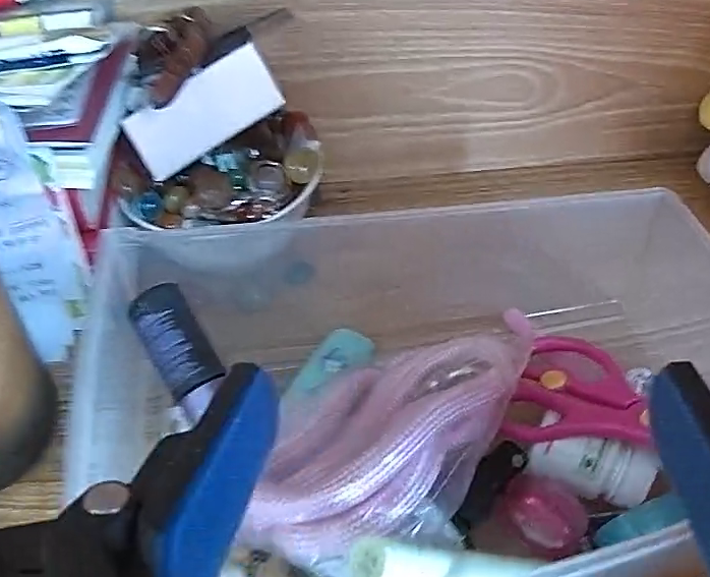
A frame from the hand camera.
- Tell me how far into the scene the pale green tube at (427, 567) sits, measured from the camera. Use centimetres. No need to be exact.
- around 15 cm
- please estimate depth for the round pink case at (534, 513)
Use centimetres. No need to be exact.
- around 21 cm
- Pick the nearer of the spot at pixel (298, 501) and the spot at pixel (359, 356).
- the spot at pixel (298, 501)
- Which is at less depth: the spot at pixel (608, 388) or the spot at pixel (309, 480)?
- the spot at pixel (309, 480)
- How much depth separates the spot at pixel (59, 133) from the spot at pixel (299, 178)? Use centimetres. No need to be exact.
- around 8 cm
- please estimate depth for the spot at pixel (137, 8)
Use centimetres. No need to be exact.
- around 30 cm
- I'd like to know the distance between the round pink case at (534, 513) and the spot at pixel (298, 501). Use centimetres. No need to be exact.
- around 9 cm
